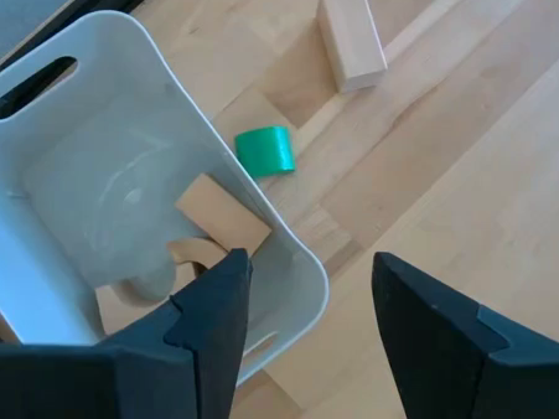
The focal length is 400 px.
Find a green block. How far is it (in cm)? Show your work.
Position in the image: (263, 145)
Opposite edges: (259, 129), (269, 175)
Apparent size = √((269 − 259)² + (175 − 129)²) = 47 px
Physical size ≈ 3.1 cm
Depth = focal length × physical size / apparent size = 400 × 3.1 / 47 = 26.4 cm
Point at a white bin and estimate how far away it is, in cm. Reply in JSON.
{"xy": [47, 185], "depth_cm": 27.6}
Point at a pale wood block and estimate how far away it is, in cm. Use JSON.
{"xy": [196, 251], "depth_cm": 24.0}
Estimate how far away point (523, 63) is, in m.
0.29
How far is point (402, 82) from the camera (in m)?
0.29
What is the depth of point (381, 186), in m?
0.28
